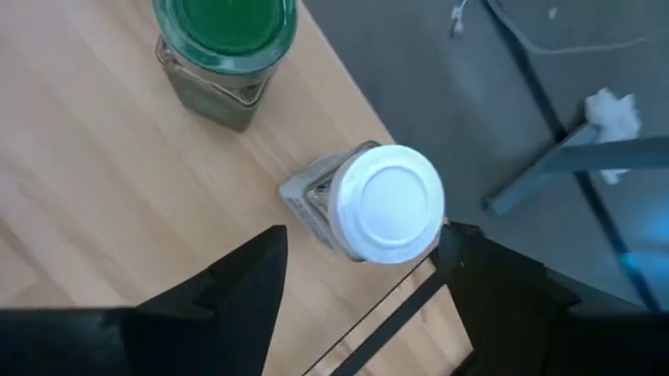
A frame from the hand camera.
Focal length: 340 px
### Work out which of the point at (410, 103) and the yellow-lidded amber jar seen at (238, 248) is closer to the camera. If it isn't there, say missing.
missing

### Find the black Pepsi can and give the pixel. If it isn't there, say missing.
missing

### Which is more close to camera, the point at (312, 267) or the white-lidded jar seen at (392, 202)? If it isn't there, say missing.
white-lidded jar seen at (392, 202)

